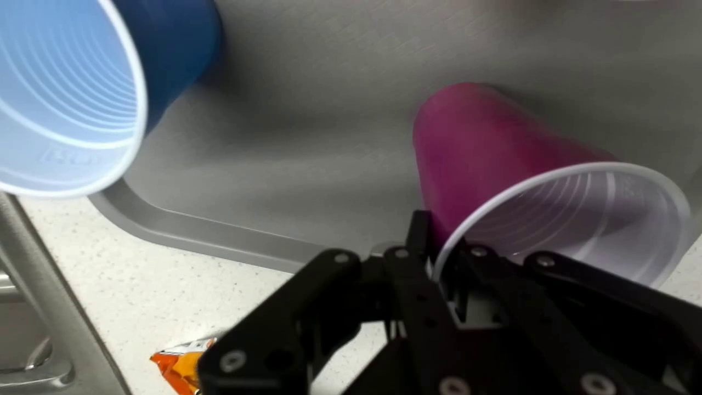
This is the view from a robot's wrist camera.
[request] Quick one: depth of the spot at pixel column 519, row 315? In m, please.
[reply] Roughly 0.088 meters.
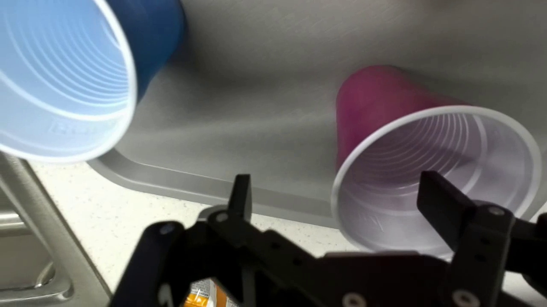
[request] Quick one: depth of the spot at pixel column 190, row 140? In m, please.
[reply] Roughly 0.271 meters.
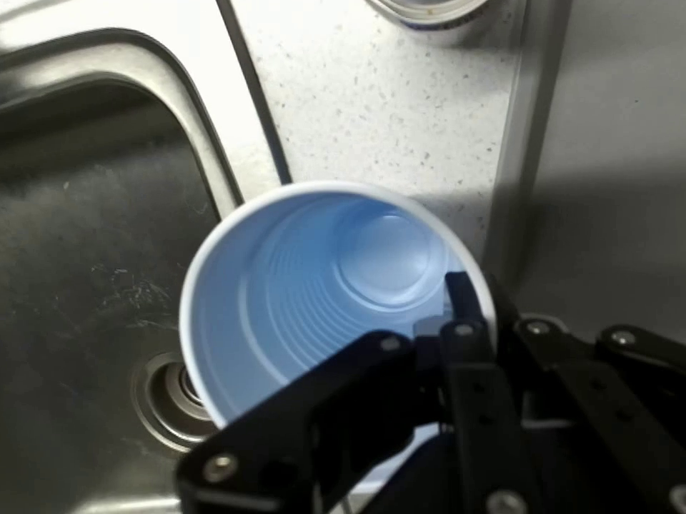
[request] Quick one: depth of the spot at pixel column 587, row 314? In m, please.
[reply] Roughly 0.269 meters.
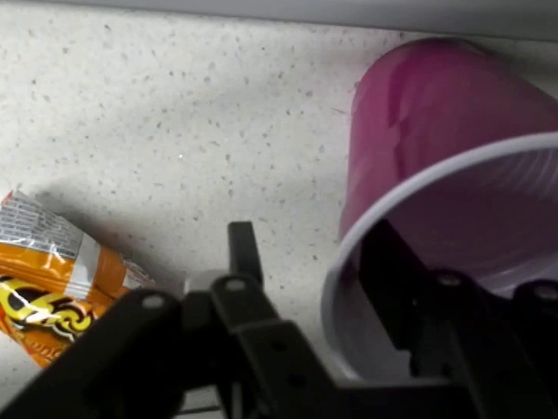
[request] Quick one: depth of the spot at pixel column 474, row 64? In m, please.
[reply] Roughly 0.188 meters.
